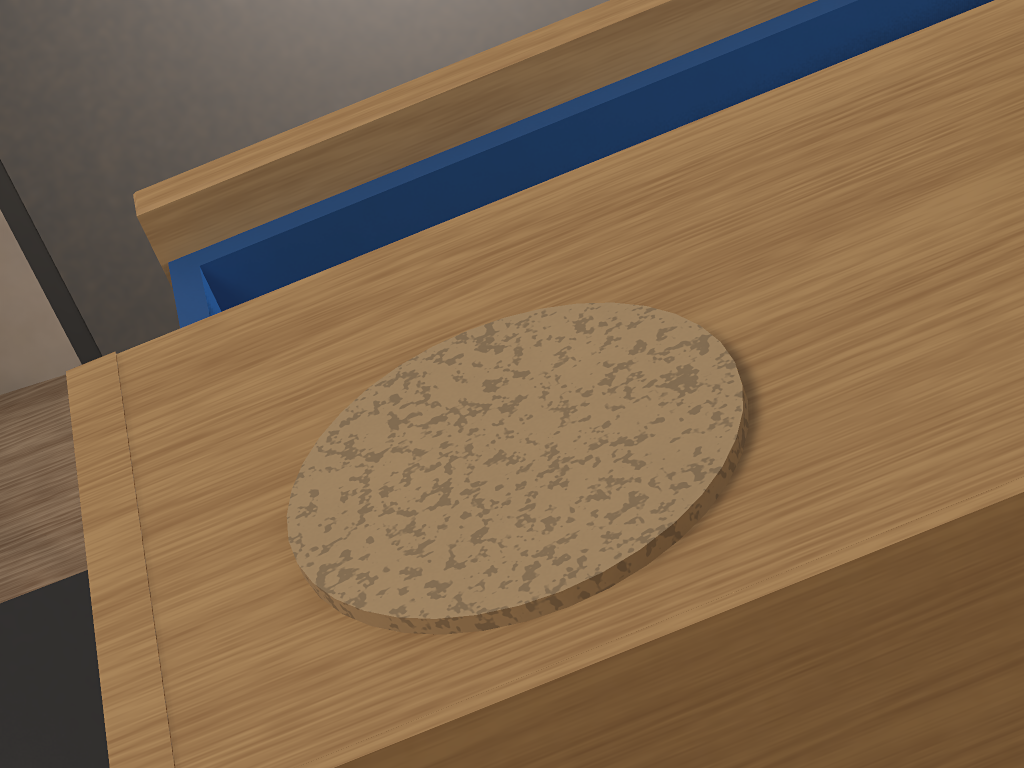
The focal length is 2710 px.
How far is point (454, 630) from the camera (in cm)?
49.8
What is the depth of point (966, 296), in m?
0.528
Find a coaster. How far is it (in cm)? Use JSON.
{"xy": [518, 468], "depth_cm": 52.5}
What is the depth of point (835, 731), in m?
0.498
